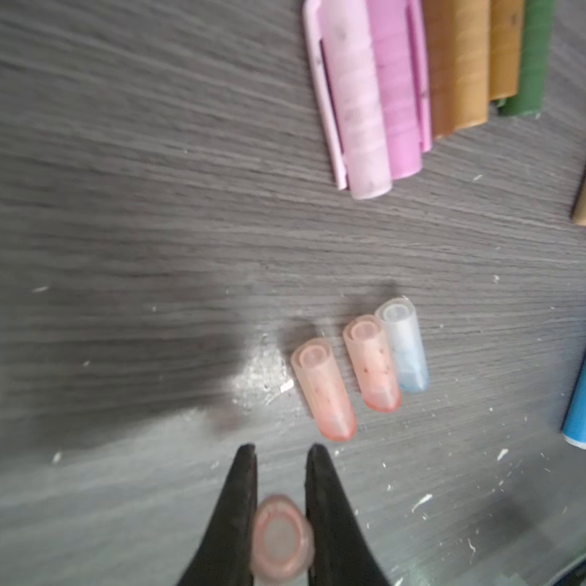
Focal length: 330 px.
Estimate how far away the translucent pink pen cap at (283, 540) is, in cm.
6.5
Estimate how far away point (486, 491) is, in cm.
22.7
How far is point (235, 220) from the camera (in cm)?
9.8
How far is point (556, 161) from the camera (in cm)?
16.3
